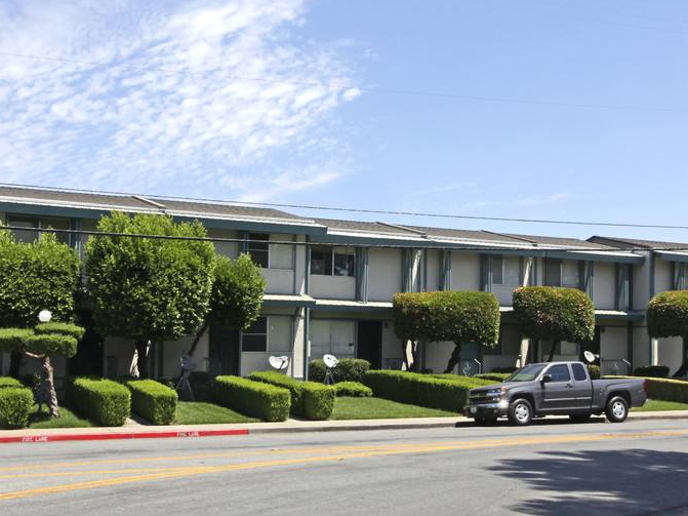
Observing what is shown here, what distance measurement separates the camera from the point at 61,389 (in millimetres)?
29520

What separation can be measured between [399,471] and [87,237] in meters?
17.6

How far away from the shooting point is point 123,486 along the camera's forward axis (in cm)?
1304

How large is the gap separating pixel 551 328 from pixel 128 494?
26.3 m

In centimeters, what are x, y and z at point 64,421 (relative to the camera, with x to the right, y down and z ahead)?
(-684, 398, 2314)

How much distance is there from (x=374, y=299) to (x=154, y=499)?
24740 mm

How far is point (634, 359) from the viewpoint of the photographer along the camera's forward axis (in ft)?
141

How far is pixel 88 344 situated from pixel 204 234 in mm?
5418

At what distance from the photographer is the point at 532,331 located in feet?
120

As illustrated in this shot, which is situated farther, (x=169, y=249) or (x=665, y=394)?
(x=665, y=394)

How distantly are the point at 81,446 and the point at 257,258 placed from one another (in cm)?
1410

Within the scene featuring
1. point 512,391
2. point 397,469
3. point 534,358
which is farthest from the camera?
point 534,358

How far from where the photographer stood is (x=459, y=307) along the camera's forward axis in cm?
3356

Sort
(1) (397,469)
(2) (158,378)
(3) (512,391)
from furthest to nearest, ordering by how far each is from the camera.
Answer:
1. (2) (158,378)
2. (3) (512,391)
3. (1) (397,469)

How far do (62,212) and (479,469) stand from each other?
17897mm

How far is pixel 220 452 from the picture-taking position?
17.6 metres

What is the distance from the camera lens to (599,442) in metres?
20.0

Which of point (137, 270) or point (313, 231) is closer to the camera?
point (137, 270)

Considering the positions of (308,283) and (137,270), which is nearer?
(137,270)

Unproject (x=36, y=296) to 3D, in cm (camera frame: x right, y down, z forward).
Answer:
(-865, 109, 2655)

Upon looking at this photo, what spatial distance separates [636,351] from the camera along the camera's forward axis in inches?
1696

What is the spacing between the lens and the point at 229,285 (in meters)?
28.9

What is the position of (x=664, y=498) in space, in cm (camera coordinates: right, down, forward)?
(452, 338, 1323)
